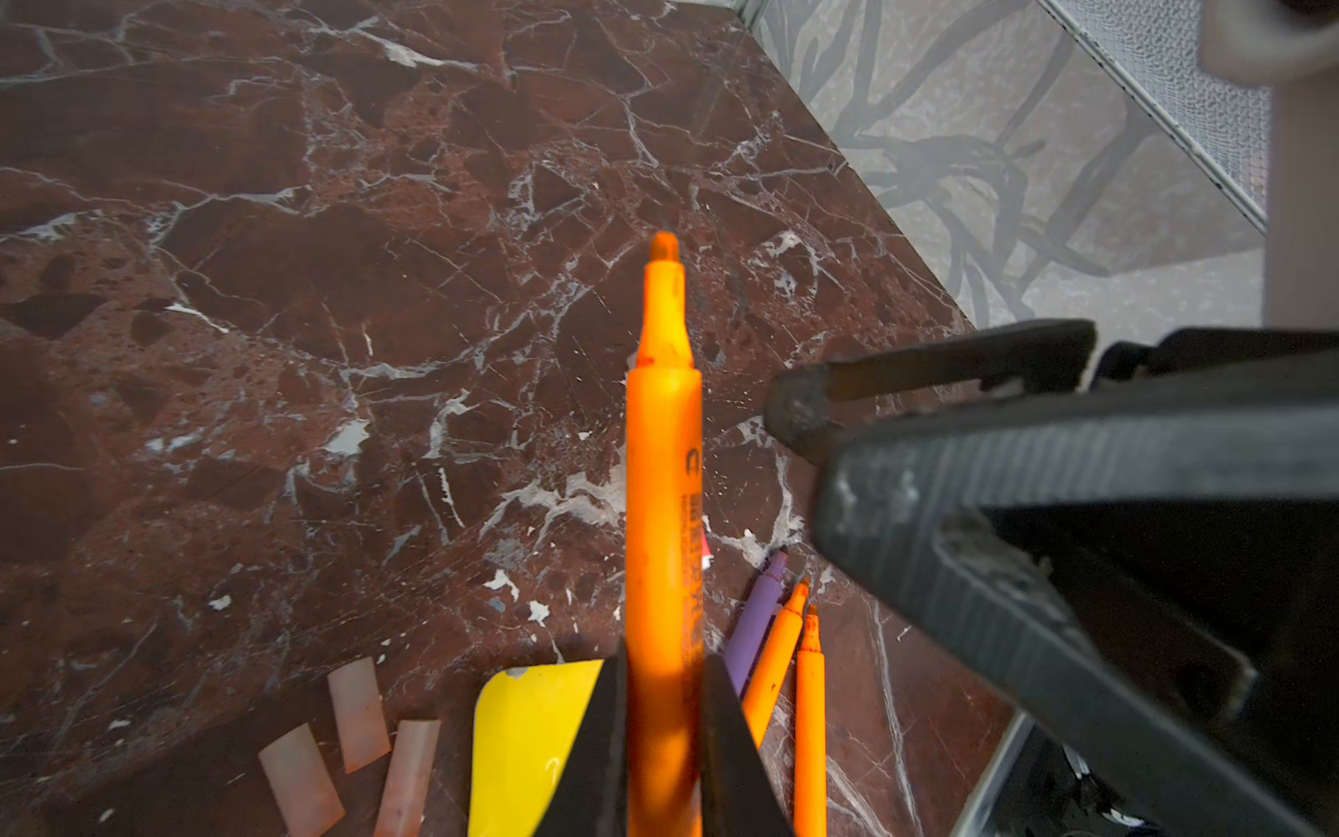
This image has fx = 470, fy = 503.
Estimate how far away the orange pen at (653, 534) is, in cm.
8.7
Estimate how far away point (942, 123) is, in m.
0.537
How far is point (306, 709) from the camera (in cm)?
18.9
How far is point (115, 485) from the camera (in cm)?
19.5
